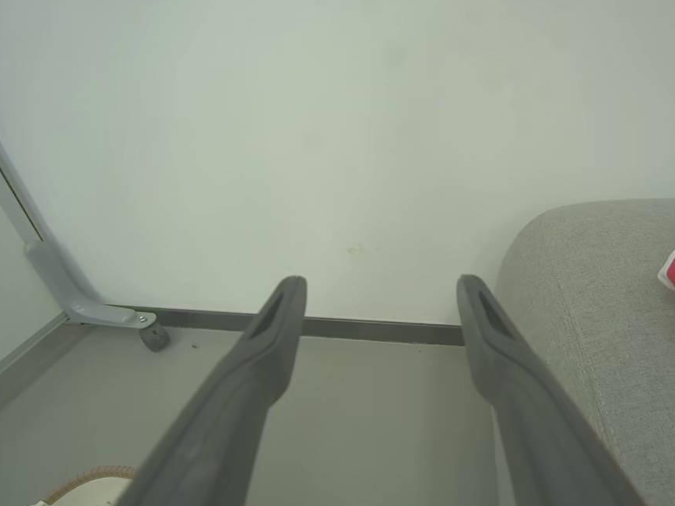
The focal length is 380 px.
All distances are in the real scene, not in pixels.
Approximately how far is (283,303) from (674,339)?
11.05 inches

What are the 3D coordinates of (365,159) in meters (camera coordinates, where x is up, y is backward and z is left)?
(0.139, -0.578, -0.043)

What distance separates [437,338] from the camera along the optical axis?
0.72m

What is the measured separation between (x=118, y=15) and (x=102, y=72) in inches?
3.76

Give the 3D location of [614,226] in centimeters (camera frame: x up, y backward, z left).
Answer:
(3.0, -36.0, -28.6)

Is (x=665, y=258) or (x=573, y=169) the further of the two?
(x=573, y=169)

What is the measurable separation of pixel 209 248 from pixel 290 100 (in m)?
0.34

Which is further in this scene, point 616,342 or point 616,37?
point 616,37

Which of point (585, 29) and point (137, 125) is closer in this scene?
point (585, 29)

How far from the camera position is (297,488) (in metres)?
0.55

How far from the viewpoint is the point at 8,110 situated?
0.74 metres

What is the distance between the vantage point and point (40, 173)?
793mm

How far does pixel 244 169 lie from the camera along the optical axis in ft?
2.14

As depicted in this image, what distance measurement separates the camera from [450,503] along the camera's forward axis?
0.48 meters

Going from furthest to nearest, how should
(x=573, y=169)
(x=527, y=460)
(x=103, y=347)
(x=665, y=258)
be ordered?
1. (x=103, y=347)
2. (x=573, y=169)
3. (x=665, y=258)
4. (x=527, y=460)

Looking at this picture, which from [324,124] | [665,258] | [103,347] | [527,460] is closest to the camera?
[527,460]

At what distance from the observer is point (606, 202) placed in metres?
0.43

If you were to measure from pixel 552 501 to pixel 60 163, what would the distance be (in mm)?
911

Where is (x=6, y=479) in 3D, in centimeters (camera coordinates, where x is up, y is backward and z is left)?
(-37.0, -65.2, 54.1)

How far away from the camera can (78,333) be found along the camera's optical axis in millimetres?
944

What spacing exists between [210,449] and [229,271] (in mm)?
748

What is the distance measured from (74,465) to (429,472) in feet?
1.89

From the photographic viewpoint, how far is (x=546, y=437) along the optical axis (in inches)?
2.28
